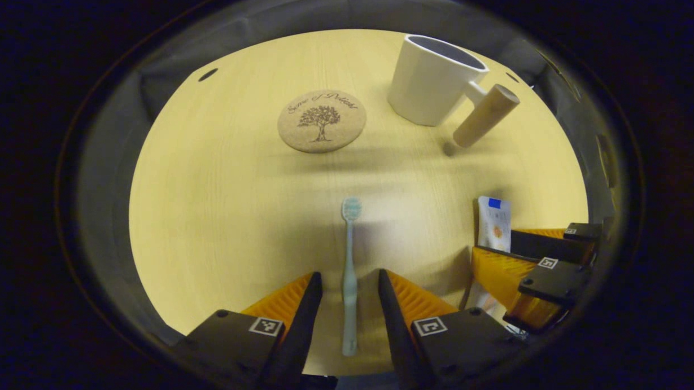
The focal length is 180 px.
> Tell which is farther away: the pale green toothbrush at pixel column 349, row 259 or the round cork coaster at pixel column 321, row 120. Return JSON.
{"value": "round cork coaster"}
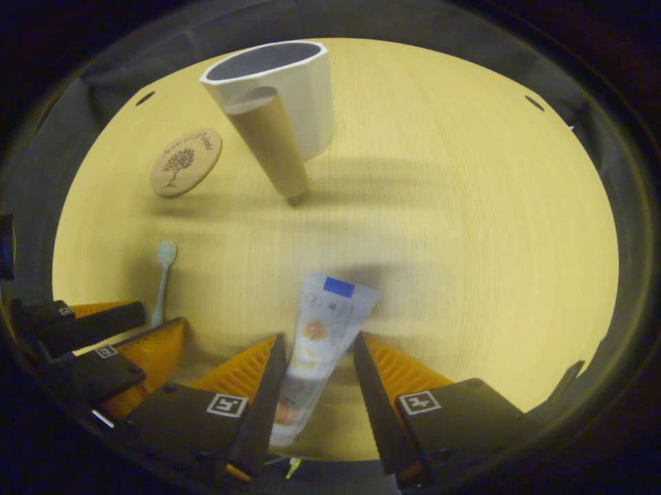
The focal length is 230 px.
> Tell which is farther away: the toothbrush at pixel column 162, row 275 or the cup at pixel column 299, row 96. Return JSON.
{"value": "toothbrush"}
